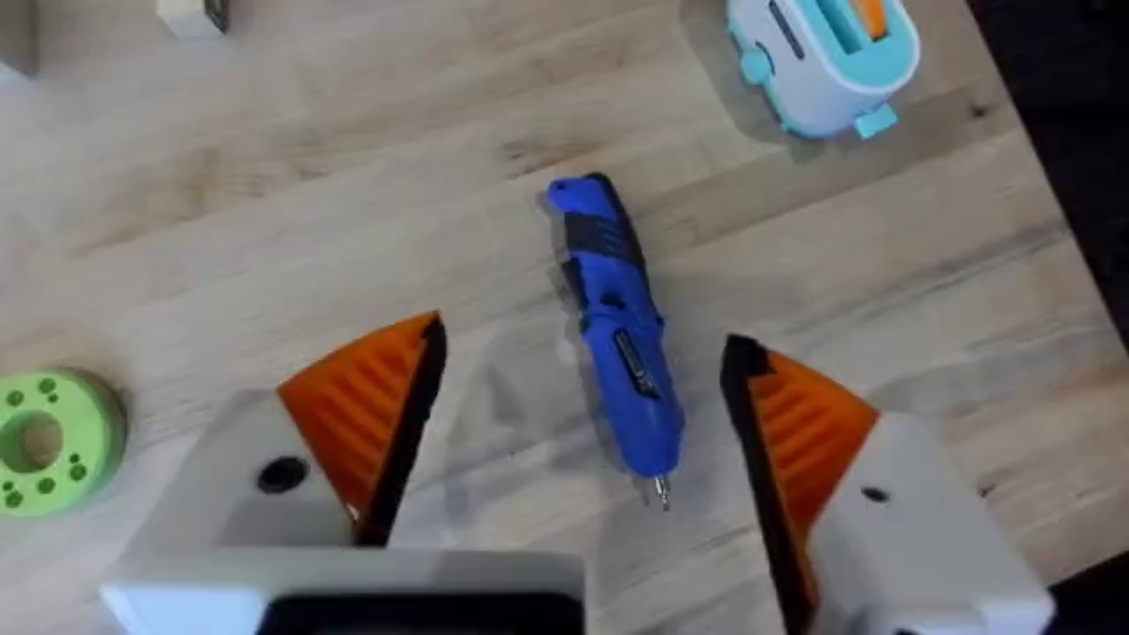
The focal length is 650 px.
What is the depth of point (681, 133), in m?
0.469
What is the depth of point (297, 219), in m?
0.440
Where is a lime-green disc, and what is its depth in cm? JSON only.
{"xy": [60, 406], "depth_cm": 39.5}
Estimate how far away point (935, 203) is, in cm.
47.7
